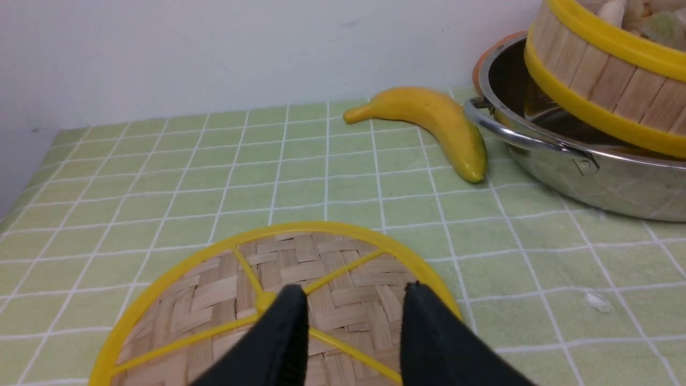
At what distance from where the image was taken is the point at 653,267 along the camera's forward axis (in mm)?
310

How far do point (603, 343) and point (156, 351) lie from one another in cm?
25.2

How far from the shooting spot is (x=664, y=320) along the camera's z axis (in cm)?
27.7

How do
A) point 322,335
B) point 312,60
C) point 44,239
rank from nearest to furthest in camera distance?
point 322,335 → point 44,239 → point 312,60

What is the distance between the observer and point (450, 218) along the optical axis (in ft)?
1.213

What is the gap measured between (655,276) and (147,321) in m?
0.319

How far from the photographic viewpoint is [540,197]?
0.378 metres

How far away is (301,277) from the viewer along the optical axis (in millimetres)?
311

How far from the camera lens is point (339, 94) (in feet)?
1.826

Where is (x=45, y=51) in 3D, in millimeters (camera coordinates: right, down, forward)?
(-307, -151, 498)

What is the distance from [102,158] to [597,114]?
452 mm

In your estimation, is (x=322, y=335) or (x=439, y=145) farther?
(x=439, y=145)

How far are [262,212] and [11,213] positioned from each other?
235 millimetres

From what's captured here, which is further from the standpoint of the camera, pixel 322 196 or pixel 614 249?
pixel 322 196

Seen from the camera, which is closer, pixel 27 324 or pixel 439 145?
pixel 27 324

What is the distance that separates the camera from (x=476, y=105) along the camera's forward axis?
1.292ft

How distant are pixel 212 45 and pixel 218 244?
0.245 meters

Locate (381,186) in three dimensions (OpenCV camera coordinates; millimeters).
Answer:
(31, -10, 411)

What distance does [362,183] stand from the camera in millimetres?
419

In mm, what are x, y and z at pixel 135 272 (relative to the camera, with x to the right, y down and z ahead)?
(-155, 54, 358)

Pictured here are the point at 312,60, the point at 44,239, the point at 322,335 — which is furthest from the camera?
the point at 312,60

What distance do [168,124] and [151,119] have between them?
1.05 inches

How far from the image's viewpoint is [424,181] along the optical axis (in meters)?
0.412
